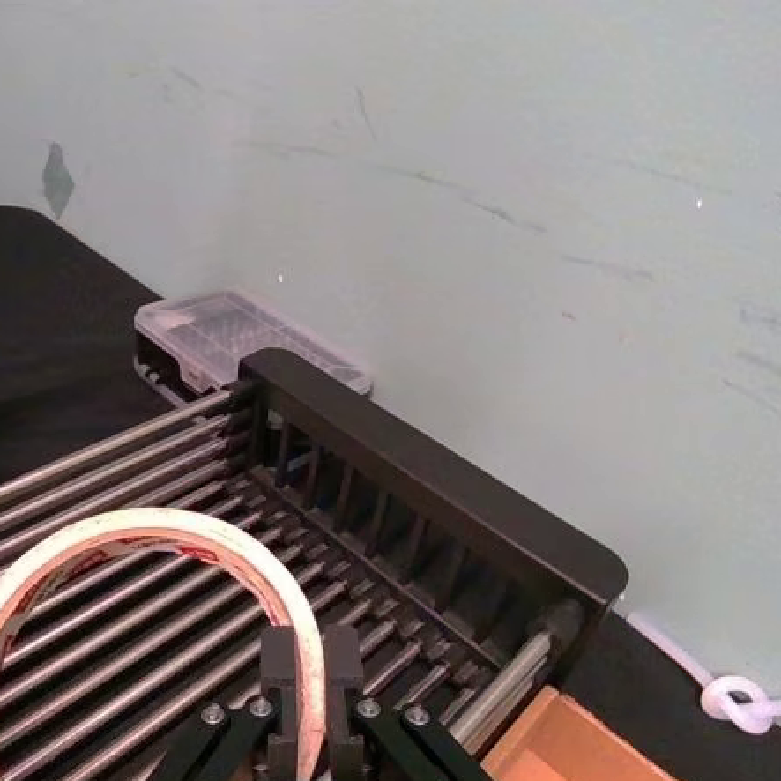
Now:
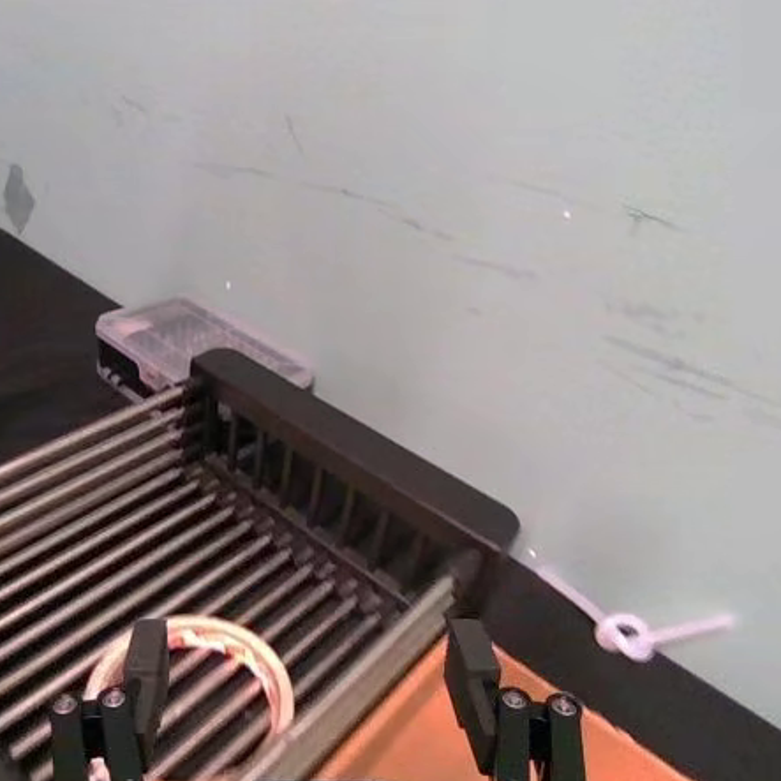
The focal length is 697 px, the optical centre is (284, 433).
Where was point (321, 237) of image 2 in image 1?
[390, 226]
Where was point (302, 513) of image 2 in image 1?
[360, 540]
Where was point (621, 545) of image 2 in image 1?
[736, 597]
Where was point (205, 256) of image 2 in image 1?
[255, 245]
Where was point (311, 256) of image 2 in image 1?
[376, 248]
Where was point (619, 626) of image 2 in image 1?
[730, 692]
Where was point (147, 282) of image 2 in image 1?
[190, 272]
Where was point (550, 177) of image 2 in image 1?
[681, 158]
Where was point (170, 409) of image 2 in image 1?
[215, 416]
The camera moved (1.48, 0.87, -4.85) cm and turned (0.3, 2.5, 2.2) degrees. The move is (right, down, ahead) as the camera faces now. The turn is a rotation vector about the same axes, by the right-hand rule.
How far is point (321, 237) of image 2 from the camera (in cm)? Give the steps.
In image 1: (390, 226)
Lens distortion: small
Corrected for the turn = (390, 226) rotated by (-0.3, -2.5, -2.2) degrees = (351, 228)
Shift in x = 351 − 321 = 30 px
Pixels from centre = 351 − 284 = 67 px
Depth = (focal length × move right − pixels from centre × move ahead) / shift = (697 × 1.48 − 67 × (-4.85)) / 30 = (1031.56 − (-324.95)) / 30 = 1356.51 / 30 = 45.2 cm
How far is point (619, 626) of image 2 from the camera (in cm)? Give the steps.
In image 1: (730, 692)
Lens distortion: small
Corrected for the turn = (730, 692) rotated by (-0.3, -2.5, -2.2) degrees = (698, 673)
Shift in x = 698 − 619 = 79 px
Pixels from centre = 698 − 284 = 414 px
Depth = (focal length × move right − pixels from centre × move ahead) / shift = (697 × 1.48 − 414 × (-4.85)) / 79 = (1031.56 − (-2007.9)) / 79 = 3039.46 / 79 = 38.5 cm
